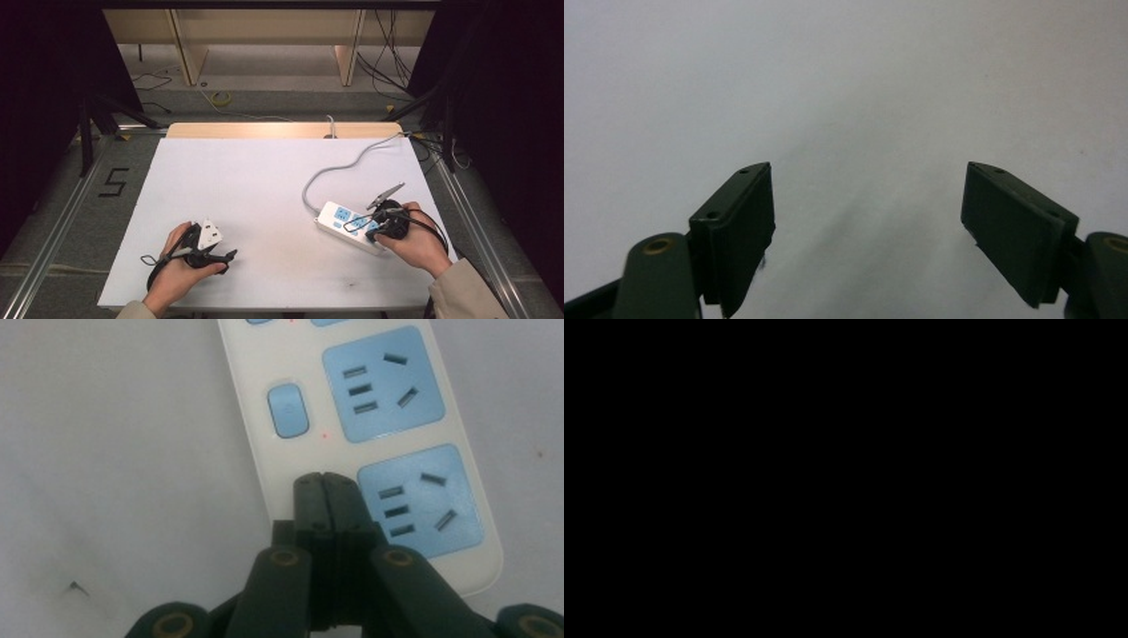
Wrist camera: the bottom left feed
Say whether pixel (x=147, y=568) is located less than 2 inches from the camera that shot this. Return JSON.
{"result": false}

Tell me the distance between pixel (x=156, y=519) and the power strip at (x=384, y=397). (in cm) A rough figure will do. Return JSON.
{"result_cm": 10}

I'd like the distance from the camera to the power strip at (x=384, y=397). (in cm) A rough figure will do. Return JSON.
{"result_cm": 11}

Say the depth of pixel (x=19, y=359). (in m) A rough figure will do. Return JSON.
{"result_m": 0.15}

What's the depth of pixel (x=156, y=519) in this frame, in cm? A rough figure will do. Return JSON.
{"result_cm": 15}

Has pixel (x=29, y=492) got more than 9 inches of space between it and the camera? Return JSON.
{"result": false}

